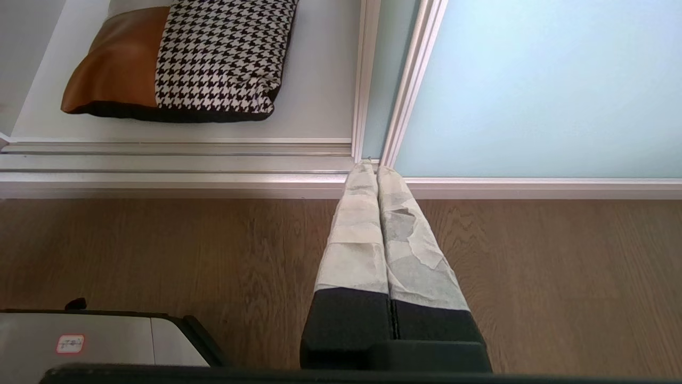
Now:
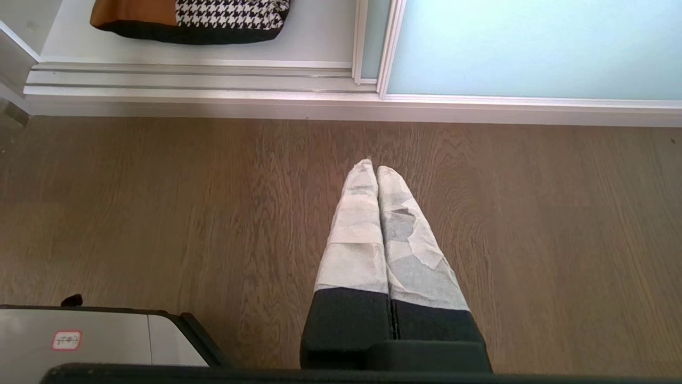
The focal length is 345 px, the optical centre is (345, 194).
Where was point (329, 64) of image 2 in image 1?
[326, 140]
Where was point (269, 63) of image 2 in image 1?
[260, 140]
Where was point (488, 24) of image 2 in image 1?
[506, 121]
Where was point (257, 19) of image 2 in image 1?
[244, 102]
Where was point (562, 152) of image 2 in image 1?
[585, 232]
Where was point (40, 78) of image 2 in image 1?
[10, 162]
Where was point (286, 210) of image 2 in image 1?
[280, 308]
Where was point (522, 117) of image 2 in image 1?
[540, 193]
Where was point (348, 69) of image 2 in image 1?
[348, 145]
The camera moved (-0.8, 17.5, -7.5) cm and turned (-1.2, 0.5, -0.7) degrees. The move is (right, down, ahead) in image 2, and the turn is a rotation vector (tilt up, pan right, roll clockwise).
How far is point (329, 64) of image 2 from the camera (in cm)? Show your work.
In image 1: (326, 140)
Lens distortion: small
With the camera's turn undone = (326, 140) rotated by (1.2, -0.5, 0.7) degrees = (324, 132)
Disparity in y = 132 - 64 = 68 px
Pixels from centre = 132 - 194 = -62 px
Depth = (focal length · move down - pixels from centre · move ahead) / disparity = (345 · 17.5 - (-62) · (-7.5)) / 68 = (6037.5 - 465) / 68 = 5572.5 / 68 = 81.9 cm
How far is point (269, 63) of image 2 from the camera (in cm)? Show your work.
In image 1: (260, 140)
Lens distortion: small
With the camera's turn undone = (260, 140) rotated by (1.2, -0.5, 0.7) degrees = (257, 131)
Disparity in y = 131 - 63 = 68 px
Pixels from centre = 131 - 194 = -63 px
Depth = (focal length · move down - pixels from centre · move ahead) / disparity = (345 · 17.5 - (-63) · (-7.5)) / 68 = (6037.5 - 472.5) / 68 = 5565 / 68 = 81.8 cm
